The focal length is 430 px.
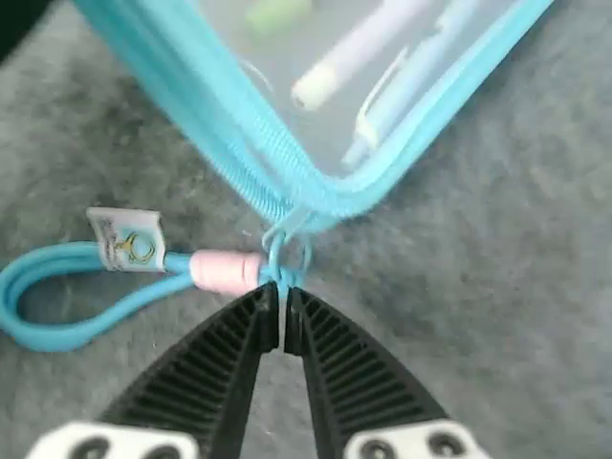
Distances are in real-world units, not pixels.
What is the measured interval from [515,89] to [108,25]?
18.5 centimetres

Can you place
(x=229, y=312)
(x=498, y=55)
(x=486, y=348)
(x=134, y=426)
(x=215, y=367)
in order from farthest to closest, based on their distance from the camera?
(x=486, y=348) → (x=498, y=55) → (x=229, y=312) → (x=215, y=367) → (x=134, y=426)

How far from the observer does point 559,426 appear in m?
0.21

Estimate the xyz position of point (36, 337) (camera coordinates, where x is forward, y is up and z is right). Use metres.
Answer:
(0.180, -0.045, -0.116)

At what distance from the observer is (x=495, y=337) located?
206 millimetres

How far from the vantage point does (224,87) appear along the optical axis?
12.2cm

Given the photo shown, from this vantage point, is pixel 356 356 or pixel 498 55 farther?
pixel 498 55

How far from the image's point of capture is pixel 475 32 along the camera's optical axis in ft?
0.67

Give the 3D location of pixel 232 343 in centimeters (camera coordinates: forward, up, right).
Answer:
(10.6, -2.8, -2.0)

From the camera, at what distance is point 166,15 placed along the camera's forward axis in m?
0.11

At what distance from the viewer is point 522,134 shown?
0.707 ft

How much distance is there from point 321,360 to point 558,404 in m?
0.16

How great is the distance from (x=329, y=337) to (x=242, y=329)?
0.02 metres

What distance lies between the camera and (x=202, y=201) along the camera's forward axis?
7.61 inches

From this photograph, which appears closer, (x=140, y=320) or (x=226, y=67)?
(x=226, y=67)

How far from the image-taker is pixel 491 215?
21.0cm

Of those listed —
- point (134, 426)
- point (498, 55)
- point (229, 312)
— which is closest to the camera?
point (134, 426)

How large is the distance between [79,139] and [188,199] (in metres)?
0.05

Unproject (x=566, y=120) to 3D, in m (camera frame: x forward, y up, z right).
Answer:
(0.219, 0.056, 0.127)

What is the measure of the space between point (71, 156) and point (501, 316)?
20.9 centimetres

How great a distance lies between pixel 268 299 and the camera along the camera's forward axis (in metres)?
0.12

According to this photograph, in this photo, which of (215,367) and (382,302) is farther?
(382,302)

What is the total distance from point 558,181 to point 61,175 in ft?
0.77
